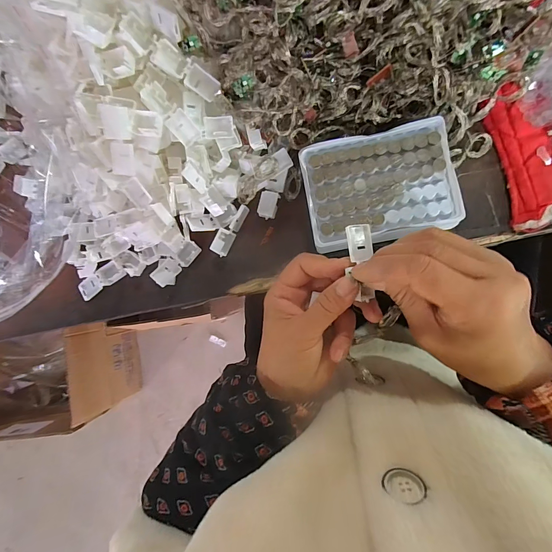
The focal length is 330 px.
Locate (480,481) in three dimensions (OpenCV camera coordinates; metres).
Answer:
(0.113, 0.114, 0.186)

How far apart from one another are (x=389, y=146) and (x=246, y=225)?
6.03 inches

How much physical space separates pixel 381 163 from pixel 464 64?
9.5 cm

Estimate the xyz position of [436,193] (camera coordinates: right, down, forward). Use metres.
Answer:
(0.141, -0.073, 0.291)

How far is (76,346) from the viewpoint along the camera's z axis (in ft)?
2.67

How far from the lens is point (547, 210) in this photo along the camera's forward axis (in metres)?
0.30

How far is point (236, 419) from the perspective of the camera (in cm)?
26.6

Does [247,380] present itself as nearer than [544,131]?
Yes

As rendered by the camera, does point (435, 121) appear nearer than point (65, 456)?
Yes

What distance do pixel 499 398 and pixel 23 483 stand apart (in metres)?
1.50

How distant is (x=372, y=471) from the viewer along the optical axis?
0.21 metres

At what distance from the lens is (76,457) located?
115.0 cm

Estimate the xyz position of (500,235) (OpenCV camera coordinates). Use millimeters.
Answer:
(210, -38, 310)

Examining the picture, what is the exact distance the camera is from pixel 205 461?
0.898 ft

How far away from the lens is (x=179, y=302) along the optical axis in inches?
13.93

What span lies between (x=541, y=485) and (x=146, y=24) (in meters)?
0.41

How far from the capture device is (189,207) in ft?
1.03

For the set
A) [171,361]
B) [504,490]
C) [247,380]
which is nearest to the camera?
[504,490]

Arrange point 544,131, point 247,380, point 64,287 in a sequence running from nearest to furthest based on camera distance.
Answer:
point 247,380, point 544,131, point 64,287

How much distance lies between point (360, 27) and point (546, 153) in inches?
8.02

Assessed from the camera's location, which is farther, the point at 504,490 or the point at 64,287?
the point at 64,287

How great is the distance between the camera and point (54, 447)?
114.6 cm

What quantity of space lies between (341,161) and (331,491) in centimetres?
25.7
